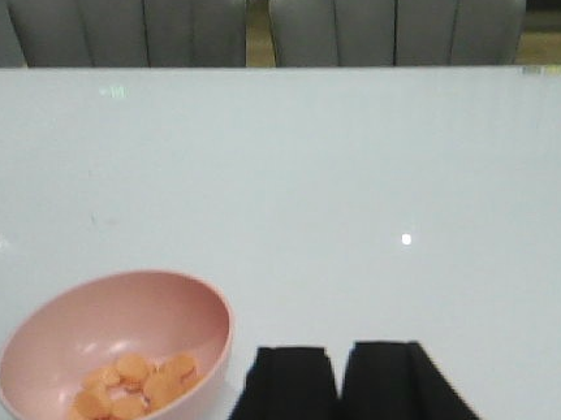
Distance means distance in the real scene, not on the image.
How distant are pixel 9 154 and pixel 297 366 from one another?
2.292ft

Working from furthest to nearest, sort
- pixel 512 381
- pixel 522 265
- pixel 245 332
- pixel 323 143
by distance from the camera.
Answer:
1. pixel 323 143
2. pixel 522 265
3. pixel 245 332
4. pixel 512 381

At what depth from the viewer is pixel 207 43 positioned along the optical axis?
1349mm

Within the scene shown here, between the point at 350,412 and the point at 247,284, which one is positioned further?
the point at 247,284

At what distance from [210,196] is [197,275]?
0.121 metres

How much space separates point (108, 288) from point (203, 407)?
0.116 m

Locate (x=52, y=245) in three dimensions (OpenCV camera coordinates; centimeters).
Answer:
(-19.7, 3.1, 57.5)

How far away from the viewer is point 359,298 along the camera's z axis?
19.11 inches

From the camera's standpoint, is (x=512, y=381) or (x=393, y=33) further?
(x=393, y=33)

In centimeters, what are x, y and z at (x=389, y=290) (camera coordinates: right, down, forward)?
(8.5, 6.2, 49.0)

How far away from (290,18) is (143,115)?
529mm

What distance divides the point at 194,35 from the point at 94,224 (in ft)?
2.818

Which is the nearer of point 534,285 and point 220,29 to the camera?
point 534,285

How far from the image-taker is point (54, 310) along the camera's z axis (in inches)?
16.38

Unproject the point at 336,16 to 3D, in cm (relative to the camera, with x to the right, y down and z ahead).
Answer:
(11.2, -38.8, 128.5)

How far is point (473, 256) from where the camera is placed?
519 mm

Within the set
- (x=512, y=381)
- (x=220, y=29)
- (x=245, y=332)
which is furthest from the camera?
(x=220, y=29)

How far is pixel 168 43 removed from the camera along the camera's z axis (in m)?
1.416

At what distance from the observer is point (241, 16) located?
1.271 m

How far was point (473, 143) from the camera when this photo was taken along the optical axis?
2.245ft

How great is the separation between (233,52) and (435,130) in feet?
2.248

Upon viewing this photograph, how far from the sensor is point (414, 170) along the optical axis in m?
0.644

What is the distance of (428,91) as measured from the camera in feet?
2.666
